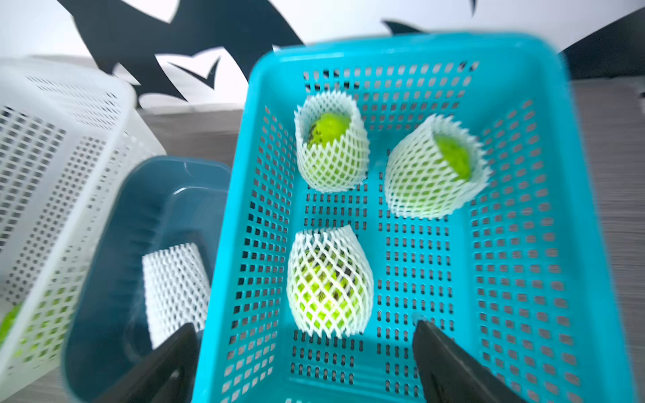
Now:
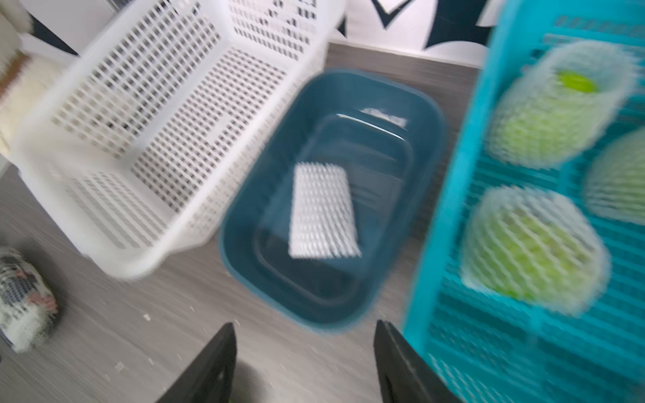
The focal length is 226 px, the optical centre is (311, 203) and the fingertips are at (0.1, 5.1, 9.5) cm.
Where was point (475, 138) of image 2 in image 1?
[235, 207]
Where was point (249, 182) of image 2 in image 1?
[95, 285]
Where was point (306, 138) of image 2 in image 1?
[156, 220]
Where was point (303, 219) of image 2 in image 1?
[156, 310]
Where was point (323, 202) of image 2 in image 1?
[170, 288]
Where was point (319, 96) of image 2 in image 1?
[152, 182]
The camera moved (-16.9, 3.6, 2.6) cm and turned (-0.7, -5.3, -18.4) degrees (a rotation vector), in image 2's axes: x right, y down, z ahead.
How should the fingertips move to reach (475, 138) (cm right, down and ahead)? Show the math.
In image 1: (235, 207)
Lens distortion: small
Corrected for the turn = (235, 207) rotated by (0.7, 5.3, 18.4) degrees = (260, 184)
Parallax in x = 260 − 475 = -215 px
Pixels from centre = 260 − 311 = -51 px
Depth = (focal length × move right − pixels from centre × move ahead) / parallax = (226 × (-16.9) − (-51) × 2.6) / (-215) = (-3819.4 − (-132.6)) / (-215) = -3686.8 / (-215) = 17.1 cm
Right of the camera ≈ 12.5 cm
Down from the camera ≈ -4.6 cm
From the fingertips = (right, down, depth) − fingertips = (12.5, -4.6, 17.1) − (0.1, 5.1, 9.5) = (12.4, -9.7, 7.6) cm
Between the fingers? no
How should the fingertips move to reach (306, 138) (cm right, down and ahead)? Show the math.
In image 1: (156, 220)
Lens distortion: small
Corrected for the turn = (156, 220) rotated by (0.7, 5.3, 18.4) degrees = (187, 173)
Parallax in x = 187 − 306 = -119 px
Pixels from centre = 187 − 311 = -124 px
Depth = (focal length × move right − pixels from centre × move ahead) / parallax = (226 × (-16.9) − (-124) × 2.6) / (-119) = (-3819.4 − (-322.4)) / (-119) = -3497 / (-119) = 29.4 cm
Right of the camera ≈ -0.7 cm
Down from the camera ≈ -7.8 cm
From the fingertips = (right, down, depth) − fingertips = (-0.7, -7.8, 29.4) − (0.1, 5.1, 9.5) = (-0.8, -12.9, 19.9) cm
Between the fingers? no
